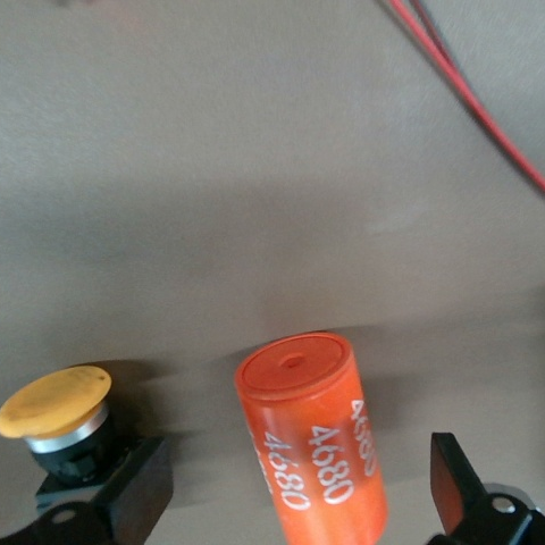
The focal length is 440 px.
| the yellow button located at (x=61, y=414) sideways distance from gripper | Left: 89 mm |
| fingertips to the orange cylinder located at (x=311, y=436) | 14 mm |
